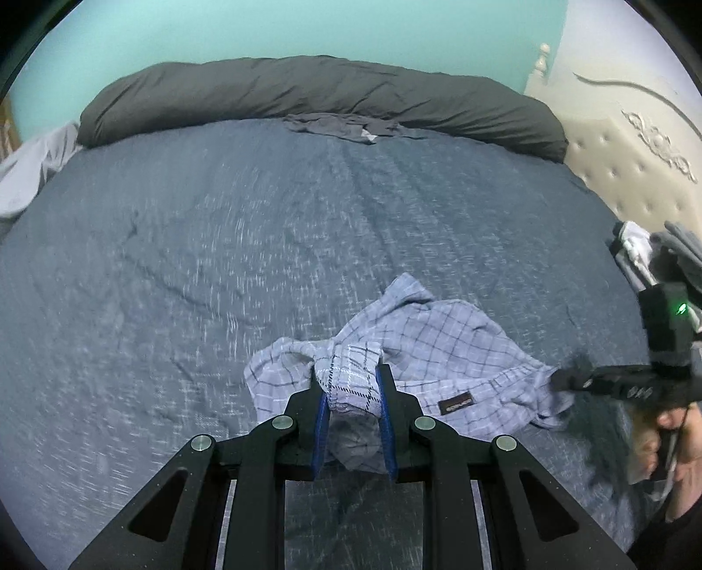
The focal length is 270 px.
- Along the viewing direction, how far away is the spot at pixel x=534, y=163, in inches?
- That's 26.6 inches.
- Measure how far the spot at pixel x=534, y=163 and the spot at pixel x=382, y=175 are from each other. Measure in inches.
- About 26.0 inches apart.
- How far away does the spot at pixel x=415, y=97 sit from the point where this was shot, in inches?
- It's roughly 24.0 inches from the lens.
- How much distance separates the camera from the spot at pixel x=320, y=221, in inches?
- I'd estimate 13.1 inches.
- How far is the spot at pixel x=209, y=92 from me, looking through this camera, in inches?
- The spot at pixel x=209, y=92 sits about 18.8 inches away.
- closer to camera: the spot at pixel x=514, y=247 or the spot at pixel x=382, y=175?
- Going with the spot at pixel x=514, y=247.
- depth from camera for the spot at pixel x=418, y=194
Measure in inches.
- Estimated at 16.4 inches.
